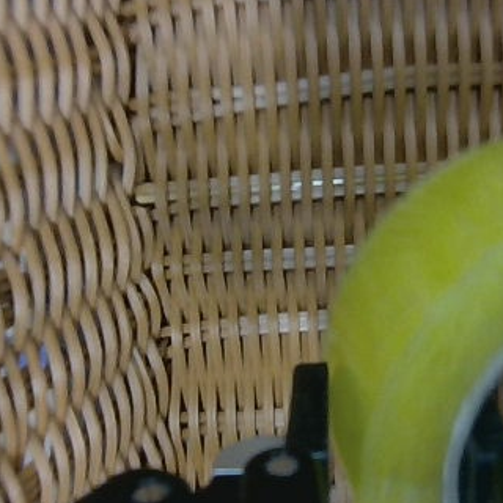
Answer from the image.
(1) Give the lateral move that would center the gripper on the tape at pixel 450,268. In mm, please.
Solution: Estimate: 11 millimeters to the right.
